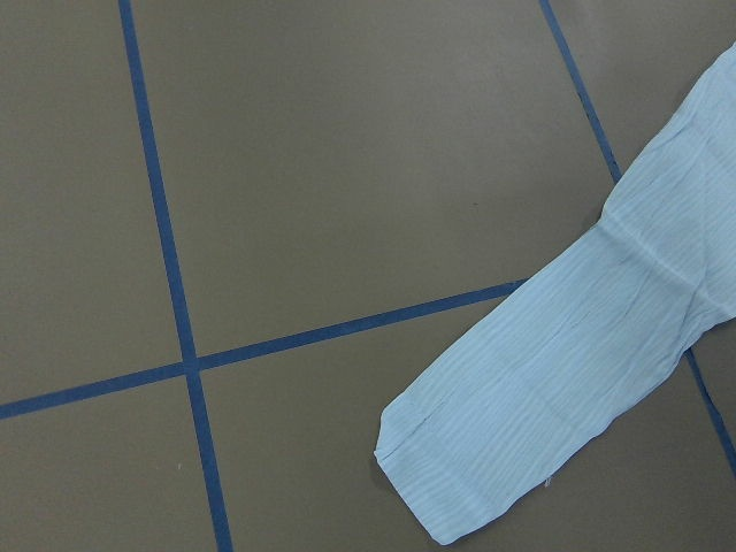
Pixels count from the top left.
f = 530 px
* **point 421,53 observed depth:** 0.508 m
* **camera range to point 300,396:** 0.406 m
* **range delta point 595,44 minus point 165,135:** 0.090 m
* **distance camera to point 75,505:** 0.365 m
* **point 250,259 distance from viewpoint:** 0.430 m
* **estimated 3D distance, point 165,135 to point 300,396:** 0.246 m
